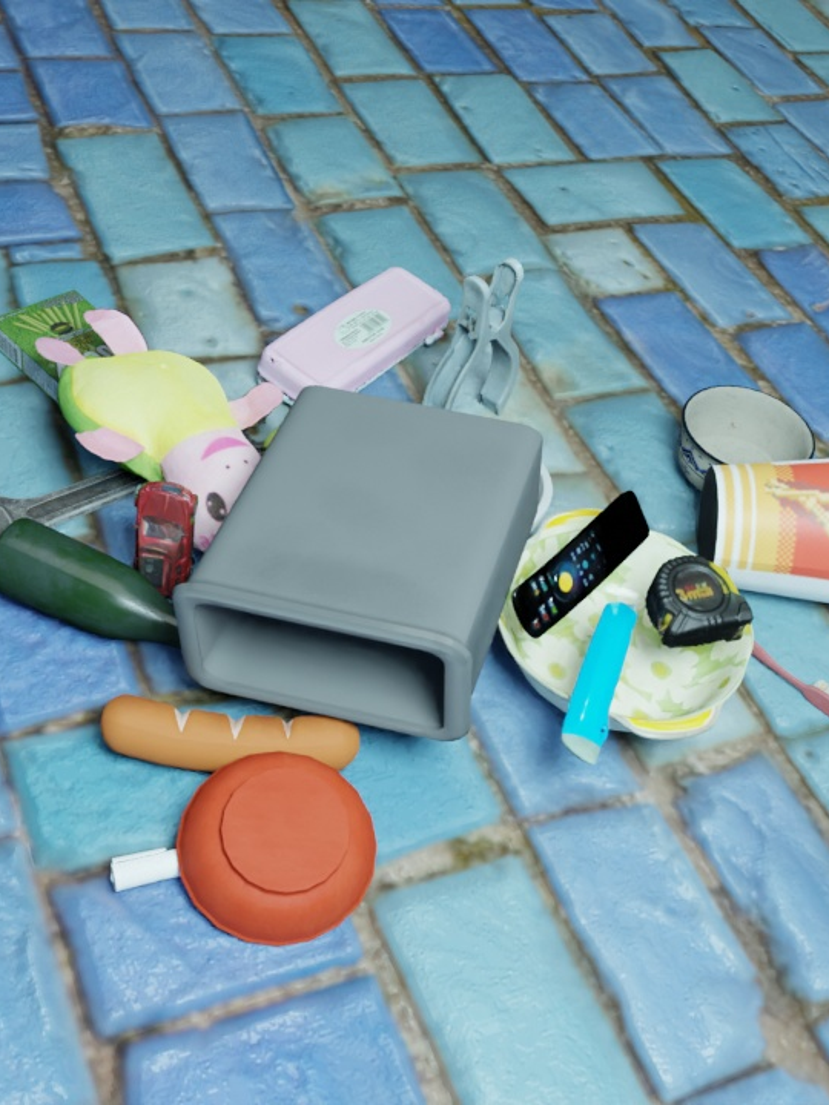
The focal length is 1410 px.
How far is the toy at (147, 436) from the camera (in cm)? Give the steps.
Opposite edges: (35, 344), (254, 471)
Actual size ≈ 18.9 cm
Apparent size = √((254 − 35)² + (471 − 344)²) = 253 px
Distance = focal length × actual size / apparent size = 1410 × 18.9 / 253 = 105.3 cm
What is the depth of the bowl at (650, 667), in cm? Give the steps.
Opposite edges: (511, 581), (745, 674)
Actual size ≈ 18.3 cm
Apparent size = √((745 − 511)² + (674 − 581)²) = 252 px
Distance = focal length × actual size / apparent size = 1410 × 18.3 / 252 = 102.4 cm
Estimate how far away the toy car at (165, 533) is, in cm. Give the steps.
Opposite edges: (168, 481), (165, 597)
Actual size ≈ 8.1 cm
Apparent size = √((168 − 165)² + (597 − 481)²) = 116 px
Distance = focal length × actual size / apparent size = 1410 × 8.1 / 116 = 98.5 cm
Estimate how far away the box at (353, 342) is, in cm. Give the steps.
Opposite edges: (284, 399), (442, 293)
Actual size ≈ 16.6 cm
Apparent size = √((442 − 284)² + (399 − 293)²) = 190 px
Distance = focal length × actual size / apparent size = 1410 × 16.6 / 190 = 123.2 cm
